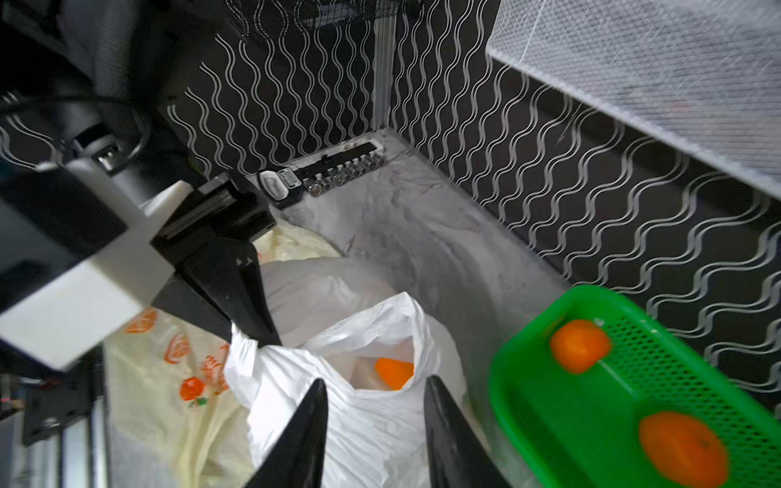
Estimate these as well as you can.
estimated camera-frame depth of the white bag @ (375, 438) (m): 0.153
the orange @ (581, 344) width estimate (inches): 2.9
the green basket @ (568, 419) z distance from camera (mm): 381
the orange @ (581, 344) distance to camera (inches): 15.1
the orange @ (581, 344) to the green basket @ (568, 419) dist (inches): 3.9
